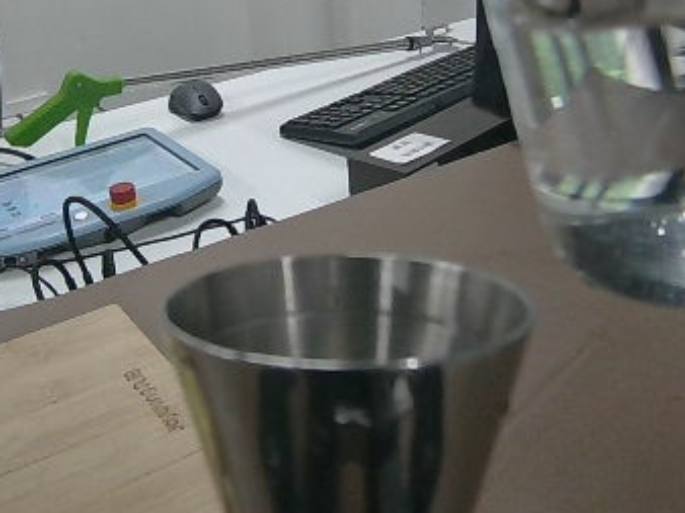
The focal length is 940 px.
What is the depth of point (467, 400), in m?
0.14
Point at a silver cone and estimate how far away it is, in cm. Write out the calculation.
Position in the image: (345, 380)
Edges: (203, 436), (495, 436)
Apparent size = 495 - 203 = 292 px
Physical size ≈ 4.6 cm
Distance from the camera = focal length × physical size / apparent size = 940 × 4.6 / 292 = 14.8 cm
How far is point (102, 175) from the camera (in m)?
1.13
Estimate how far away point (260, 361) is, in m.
0.14
